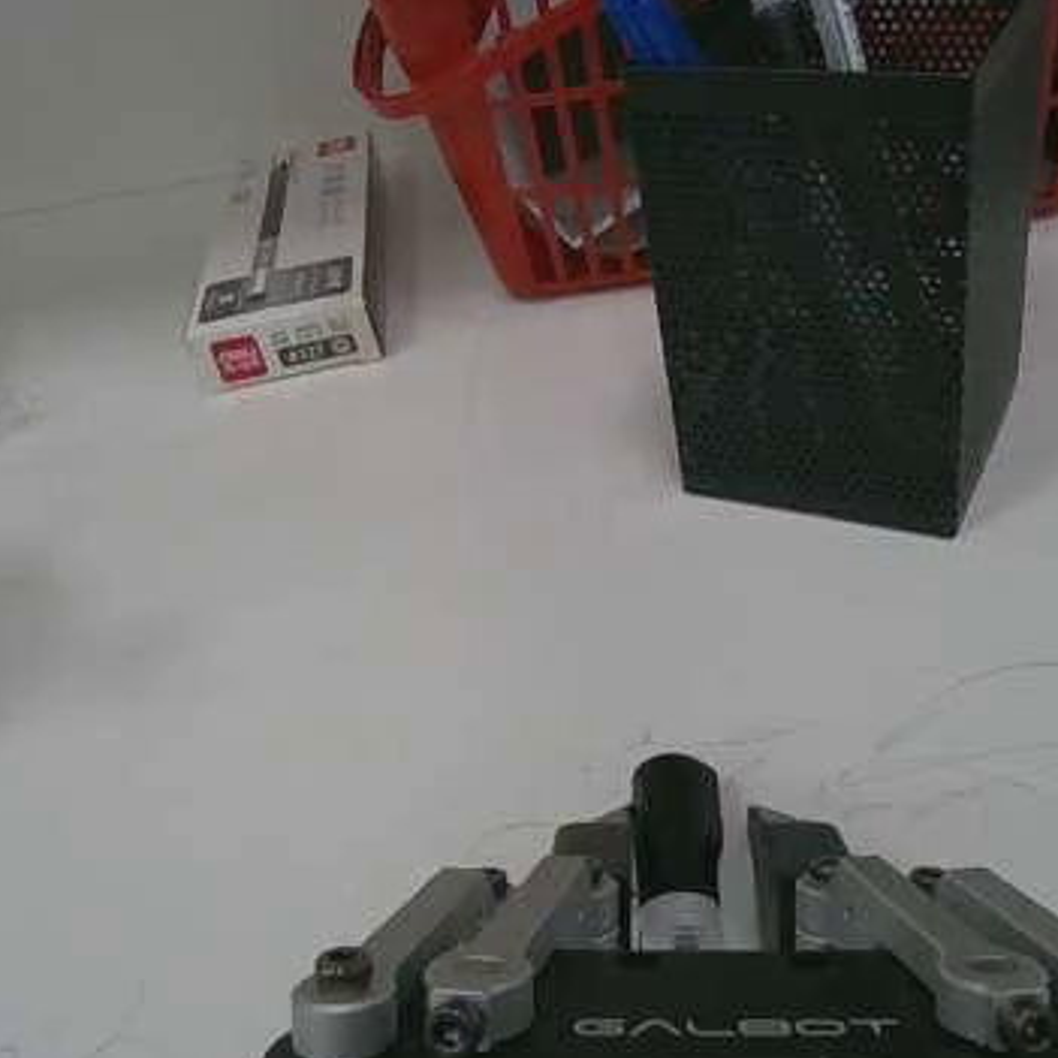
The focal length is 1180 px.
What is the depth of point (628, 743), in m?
0.240
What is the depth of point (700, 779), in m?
0.216
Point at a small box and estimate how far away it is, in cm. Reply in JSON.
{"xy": [284, 296], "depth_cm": 35.9}
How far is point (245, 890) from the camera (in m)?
0.226
